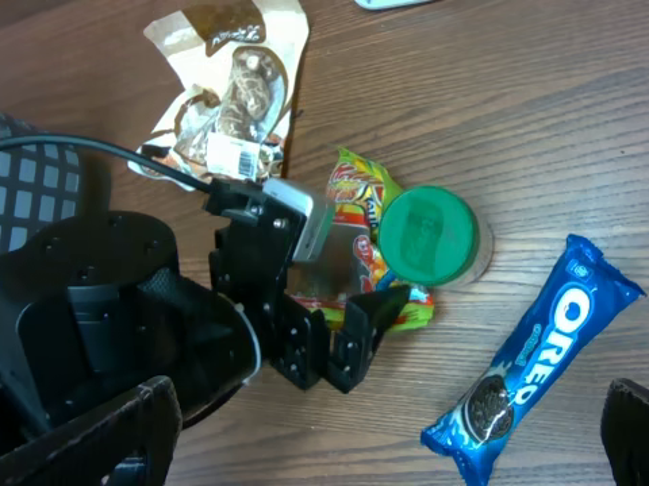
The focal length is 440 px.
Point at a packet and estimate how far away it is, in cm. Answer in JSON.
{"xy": [586, 294], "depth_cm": 28.8}
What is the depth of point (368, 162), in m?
0.374
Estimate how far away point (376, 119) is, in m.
0.405
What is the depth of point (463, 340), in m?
0.353
